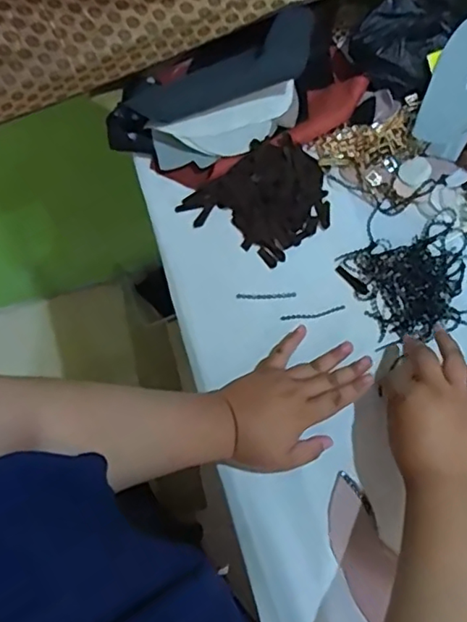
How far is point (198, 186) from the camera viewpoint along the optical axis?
0.677 m

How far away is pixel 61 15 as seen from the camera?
2.344ft

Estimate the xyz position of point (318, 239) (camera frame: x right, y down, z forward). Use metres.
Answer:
(0.098, -0.083, 0.650)

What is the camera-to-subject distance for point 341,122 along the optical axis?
0.675 meters

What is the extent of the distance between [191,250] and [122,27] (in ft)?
1.065

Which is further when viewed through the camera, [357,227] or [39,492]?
[357,227]

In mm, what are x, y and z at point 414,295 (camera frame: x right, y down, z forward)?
(197, -17, 609)

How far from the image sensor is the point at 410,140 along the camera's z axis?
64.9 cm

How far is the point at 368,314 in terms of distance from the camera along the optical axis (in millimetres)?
619

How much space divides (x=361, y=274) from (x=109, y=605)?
445mm

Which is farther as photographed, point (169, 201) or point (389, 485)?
point (169, 201)

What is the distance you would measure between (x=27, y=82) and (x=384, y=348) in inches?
22.56

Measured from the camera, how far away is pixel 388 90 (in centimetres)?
65.3

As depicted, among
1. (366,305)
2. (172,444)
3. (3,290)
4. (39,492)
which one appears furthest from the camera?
(3,290)

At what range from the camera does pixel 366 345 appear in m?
0.609

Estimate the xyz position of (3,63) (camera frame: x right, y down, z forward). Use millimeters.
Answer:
(-292, -316, 736)

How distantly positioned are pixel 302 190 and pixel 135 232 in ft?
2.381

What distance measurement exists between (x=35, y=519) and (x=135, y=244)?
1113mm

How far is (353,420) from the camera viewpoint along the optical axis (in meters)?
0.591

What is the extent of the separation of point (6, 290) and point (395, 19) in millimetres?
1059

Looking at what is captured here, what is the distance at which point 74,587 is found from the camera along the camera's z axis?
26.6 cm

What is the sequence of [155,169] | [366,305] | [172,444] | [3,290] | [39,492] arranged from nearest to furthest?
[39,492] → [172,444] → [366,305] → [155,169] → [3,290]

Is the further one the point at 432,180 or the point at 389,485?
the point at 432,180
